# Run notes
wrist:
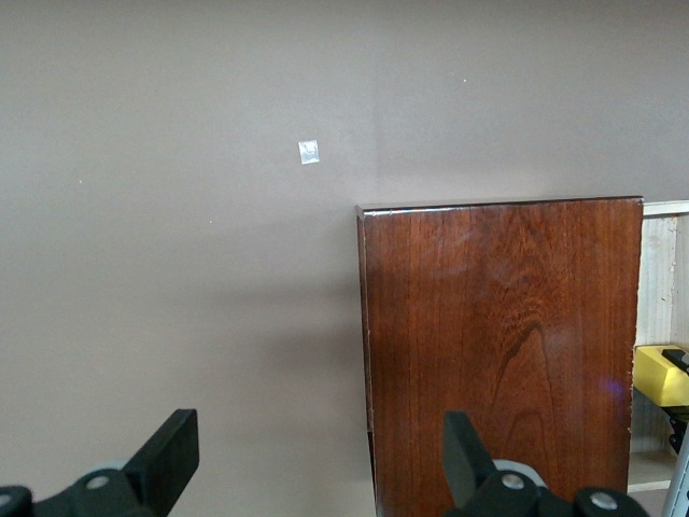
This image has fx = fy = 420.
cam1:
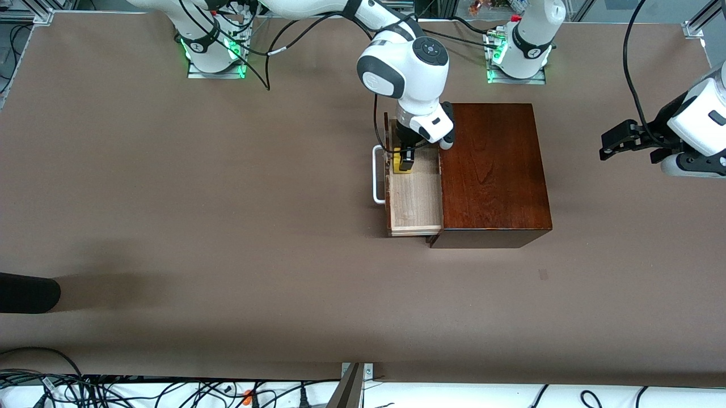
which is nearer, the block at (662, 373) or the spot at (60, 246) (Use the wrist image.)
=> block at (662, 373)
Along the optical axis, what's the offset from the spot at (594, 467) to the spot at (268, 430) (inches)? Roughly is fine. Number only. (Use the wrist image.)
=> 8
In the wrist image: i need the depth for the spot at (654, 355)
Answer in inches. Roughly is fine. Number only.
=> 19
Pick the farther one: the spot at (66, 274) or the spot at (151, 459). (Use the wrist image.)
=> spot at (66, 274)
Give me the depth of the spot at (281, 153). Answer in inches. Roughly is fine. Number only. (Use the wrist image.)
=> 22
